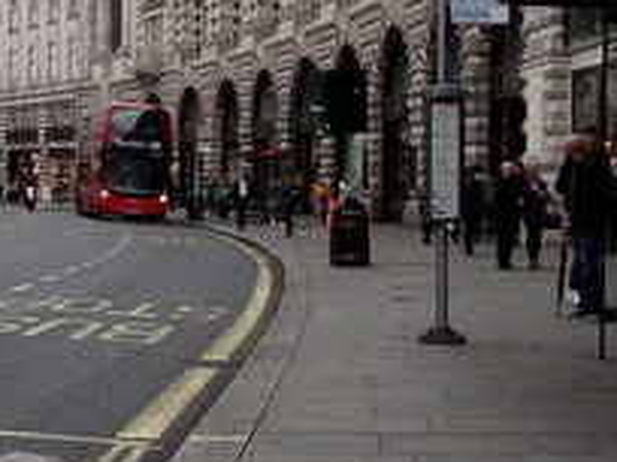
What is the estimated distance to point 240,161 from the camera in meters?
60.2

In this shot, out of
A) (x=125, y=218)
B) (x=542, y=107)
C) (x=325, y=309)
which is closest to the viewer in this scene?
(x=325, y=309)

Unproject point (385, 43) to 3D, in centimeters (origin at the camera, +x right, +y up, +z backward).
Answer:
(221, 541, -4365)

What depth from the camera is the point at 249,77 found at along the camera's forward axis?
193 feet

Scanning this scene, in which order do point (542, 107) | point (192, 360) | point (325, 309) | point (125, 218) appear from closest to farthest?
point (192, 360), point (325, 309), point (542, 107), point (125, 218)

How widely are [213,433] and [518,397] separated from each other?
212cm

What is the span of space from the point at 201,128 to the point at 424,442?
58.5 metres

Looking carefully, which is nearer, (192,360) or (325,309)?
(192,360)

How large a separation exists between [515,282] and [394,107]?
992 inches

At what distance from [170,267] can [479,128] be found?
1516 centimetres

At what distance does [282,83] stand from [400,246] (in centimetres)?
2602

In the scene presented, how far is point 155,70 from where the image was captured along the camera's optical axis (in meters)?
70.8

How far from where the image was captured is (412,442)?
689 cm

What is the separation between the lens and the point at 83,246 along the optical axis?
2761 cm

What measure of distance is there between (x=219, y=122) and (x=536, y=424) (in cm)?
5671

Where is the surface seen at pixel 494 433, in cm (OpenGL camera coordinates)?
(87, -95, -715)

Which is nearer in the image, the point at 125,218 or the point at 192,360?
the point at 192,360

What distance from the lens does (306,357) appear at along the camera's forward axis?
1019 cm

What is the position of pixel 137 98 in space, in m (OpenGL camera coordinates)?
(-8.38, 6.52, -73.57)

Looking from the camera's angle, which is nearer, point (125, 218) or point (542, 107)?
point (542, 107)

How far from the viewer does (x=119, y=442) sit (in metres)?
7.13

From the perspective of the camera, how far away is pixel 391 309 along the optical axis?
14375 mm

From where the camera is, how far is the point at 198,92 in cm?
6546
